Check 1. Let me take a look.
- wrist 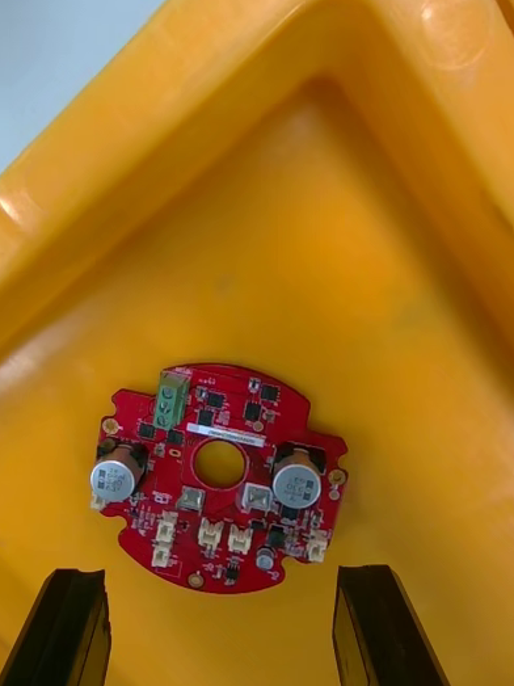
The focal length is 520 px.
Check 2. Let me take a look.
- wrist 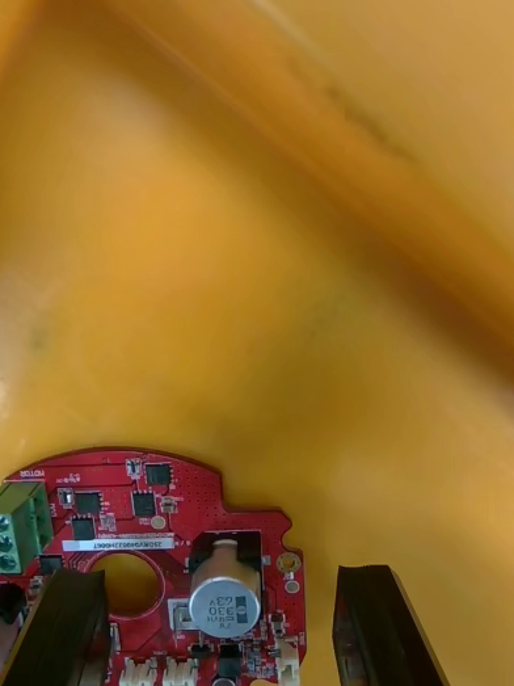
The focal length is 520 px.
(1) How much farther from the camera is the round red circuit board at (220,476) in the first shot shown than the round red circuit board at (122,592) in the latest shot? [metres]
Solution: 0.058 m
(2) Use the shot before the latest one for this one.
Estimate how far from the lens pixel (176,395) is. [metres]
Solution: about 0.171 m
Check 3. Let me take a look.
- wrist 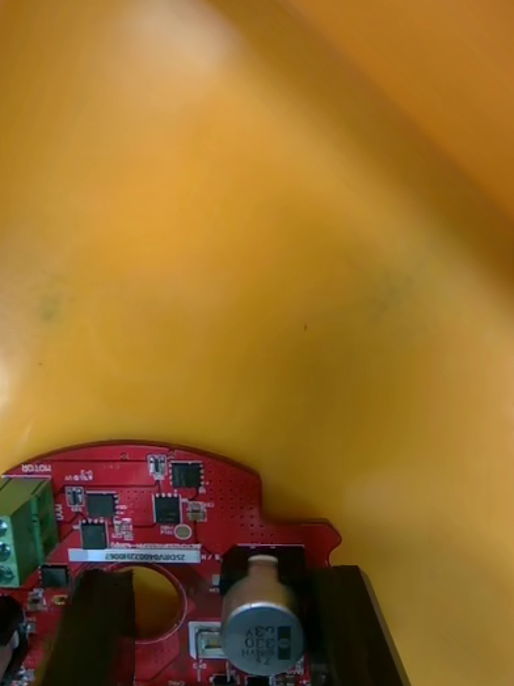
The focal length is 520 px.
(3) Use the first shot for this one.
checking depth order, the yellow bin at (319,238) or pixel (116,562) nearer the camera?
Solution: the yellow bin at (319,238)
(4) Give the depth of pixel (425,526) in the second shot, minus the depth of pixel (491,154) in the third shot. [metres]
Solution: 0.047 m
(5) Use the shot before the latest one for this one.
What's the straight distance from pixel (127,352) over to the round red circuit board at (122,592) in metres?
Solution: about 0.067 m
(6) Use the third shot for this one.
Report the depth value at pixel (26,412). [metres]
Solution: about 0.101 m
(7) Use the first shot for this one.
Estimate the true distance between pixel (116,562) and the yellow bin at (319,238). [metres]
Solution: about 0.160 m
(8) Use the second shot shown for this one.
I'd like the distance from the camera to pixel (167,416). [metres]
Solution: about 0.119 m
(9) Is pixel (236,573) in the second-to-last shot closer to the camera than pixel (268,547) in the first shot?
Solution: yes
